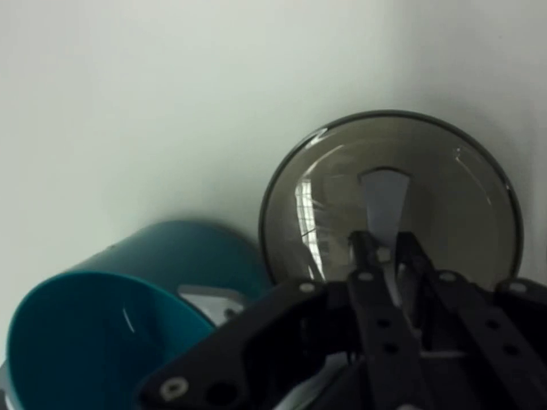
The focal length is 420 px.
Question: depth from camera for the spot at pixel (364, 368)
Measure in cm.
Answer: About 8.3 cm from the camera.

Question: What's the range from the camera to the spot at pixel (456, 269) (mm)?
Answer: Maybe 189 mm.

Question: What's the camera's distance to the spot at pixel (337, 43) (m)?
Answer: 0.199 m, roughly.

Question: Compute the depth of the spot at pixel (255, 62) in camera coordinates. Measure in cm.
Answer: Around 21.1 cm.

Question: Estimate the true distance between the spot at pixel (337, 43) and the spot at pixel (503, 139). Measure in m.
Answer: That's roughly 0.091 m.

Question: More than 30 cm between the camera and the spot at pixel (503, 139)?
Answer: No

